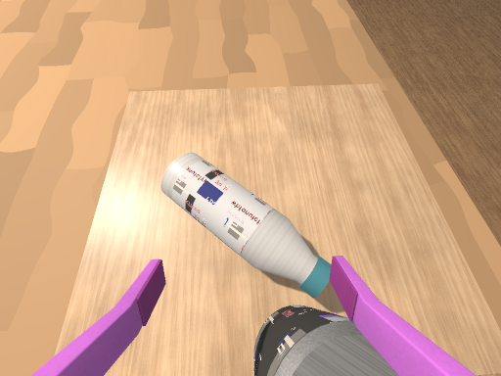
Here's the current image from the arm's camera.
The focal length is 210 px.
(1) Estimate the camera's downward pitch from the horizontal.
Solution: 64°
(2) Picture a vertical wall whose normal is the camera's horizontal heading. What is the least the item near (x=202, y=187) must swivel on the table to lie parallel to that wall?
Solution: 38°
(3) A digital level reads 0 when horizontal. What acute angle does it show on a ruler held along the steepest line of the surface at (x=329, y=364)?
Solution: 0°
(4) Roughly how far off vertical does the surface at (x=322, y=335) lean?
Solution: 45°
